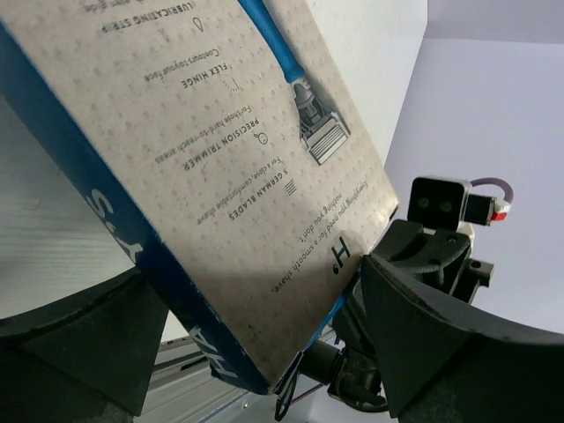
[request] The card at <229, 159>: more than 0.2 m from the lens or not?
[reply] Nope
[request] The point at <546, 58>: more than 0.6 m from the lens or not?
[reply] Yep
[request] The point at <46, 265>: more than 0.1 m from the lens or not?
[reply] Yep
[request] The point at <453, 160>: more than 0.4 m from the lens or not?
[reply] Yep
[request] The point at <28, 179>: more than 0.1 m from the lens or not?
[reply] Yep
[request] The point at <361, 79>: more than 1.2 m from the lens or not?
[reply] Nope
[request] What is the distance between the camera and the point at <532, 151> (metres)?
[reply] 0.762 m.
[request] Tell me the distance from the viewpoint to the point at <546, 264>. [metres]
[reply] I'd say 0.722 m.
